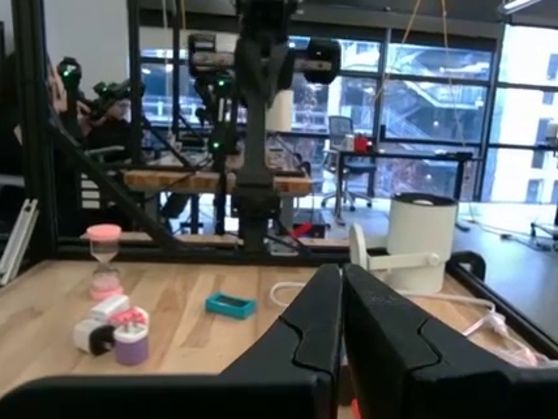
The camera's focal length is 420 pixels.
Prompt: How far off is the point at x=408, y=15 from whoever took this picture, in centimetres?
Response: 425 cm

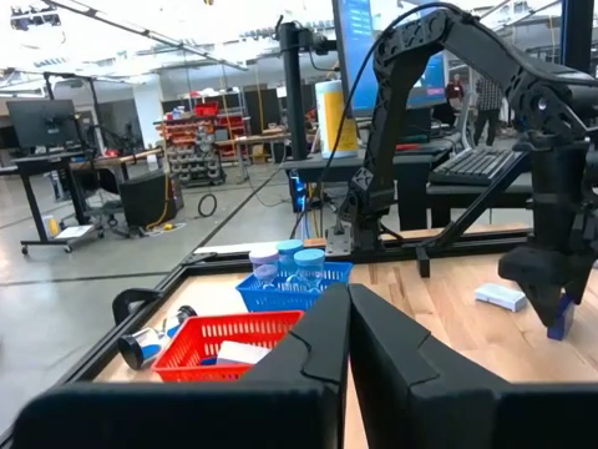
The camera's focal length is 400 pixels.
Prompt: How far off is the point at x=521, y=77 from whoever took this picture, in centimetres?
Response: 43 cm

